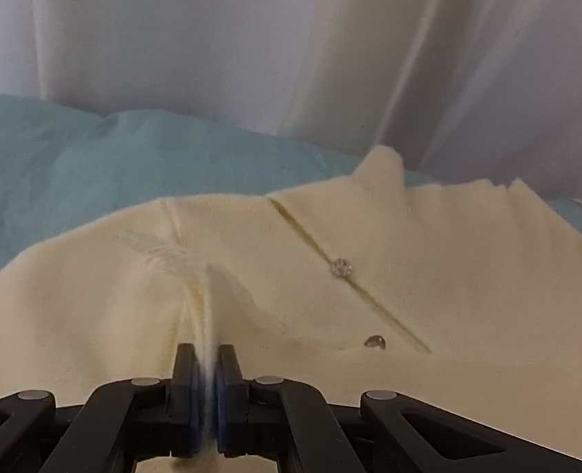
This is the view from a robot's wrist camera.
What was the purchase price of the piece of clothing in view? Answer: The photo cannot show that.
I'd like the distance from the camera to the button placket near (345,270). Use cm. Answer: 24 cm.
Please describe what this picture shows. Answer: A black two-fingered gripper is pinching a fold of a cream garment with small shiny buttons, which lies on a teal cloth in front of a pale, draped fabric backdrop.
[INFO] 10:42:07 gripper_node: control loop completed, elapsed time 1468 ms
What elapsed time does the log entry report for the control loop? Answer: The log entry reports an elapsed time of 1468 ms.
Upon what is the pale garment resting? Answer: It is resting on a teal cloth surface.
